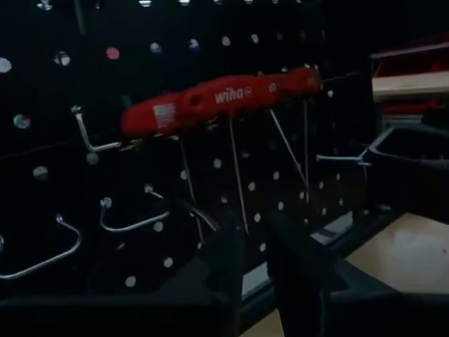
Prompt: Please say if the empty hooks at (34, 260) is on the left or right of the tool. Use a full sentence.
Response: In this image, the empty hooks at (34, 260) sits on the gripper's left.

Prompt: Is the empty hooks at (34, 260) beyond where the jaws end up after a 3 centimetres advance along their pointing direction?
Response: yes

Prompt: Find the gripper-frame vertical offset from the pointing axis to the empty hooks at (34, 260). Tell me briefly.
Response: It's 6.2 centimetres down in the gripper's frame.

